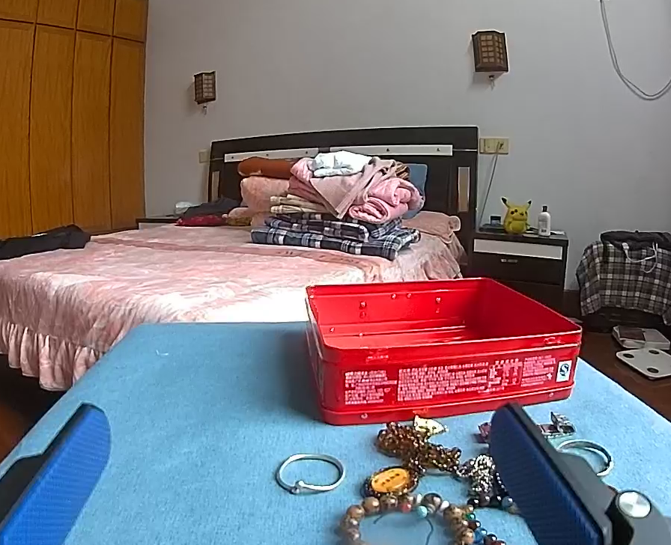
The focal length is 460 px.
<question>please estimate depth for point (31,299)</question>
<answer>113 centimetres.</answer>
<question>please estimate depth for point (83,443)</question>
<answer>9 centimetres.</answer>
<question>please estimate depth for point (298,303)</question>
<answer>108 centimetres.</answer>
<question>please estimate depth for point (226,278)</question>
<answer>116 centimetres.</answer>
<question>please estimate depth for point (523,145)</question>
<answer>238 centimetres.</answer>
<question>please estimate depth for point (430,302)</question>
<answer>59 centimetres.</answer>
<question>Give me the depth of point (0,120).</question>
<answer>247 centimetres.</answer>
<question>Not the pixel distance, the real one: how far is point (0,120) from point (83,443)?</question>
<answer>346 centimetres.</answer>
